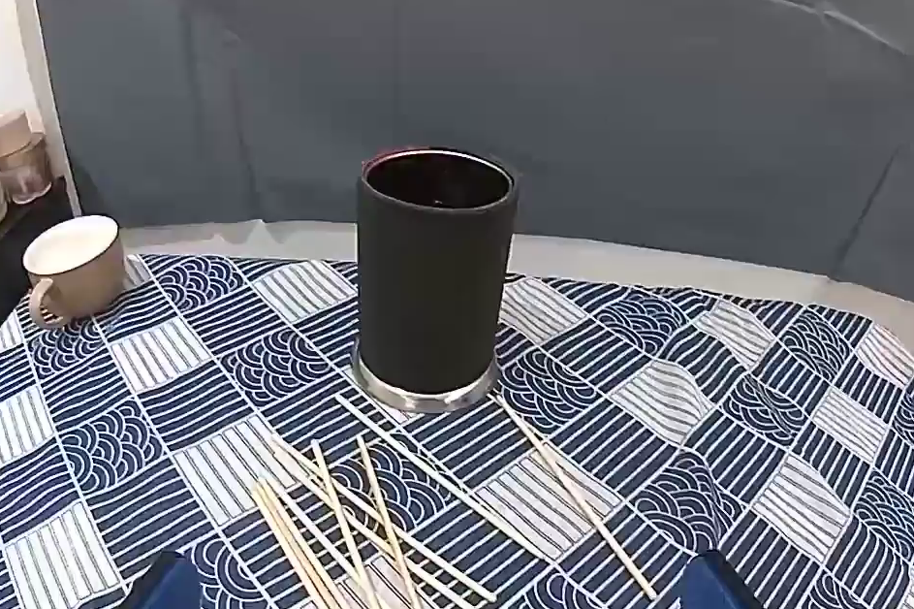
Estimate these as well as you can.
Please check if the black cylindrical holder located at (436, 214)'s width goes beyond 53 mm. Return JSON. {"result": true}
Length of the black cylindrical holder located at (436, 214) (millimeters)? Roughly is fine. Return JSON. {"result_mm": 194}
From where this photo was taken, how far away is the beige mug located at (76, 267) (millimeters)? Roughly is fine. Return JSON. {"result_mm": 450}
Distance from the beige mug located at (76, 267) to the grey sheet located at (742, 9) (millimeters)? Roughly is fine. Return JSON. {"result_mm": 654}
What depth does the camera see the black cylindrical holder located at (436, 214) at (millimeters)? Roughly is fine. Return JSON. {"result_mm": 341}
